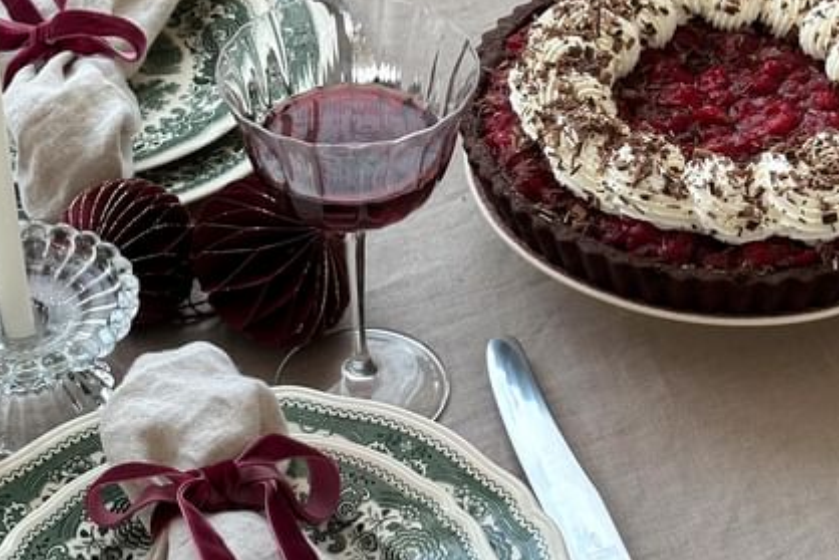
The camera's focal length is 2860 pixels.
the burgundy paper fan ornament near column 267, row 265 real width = 7.4 cm
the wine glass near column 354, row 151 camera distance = 114.1 cm
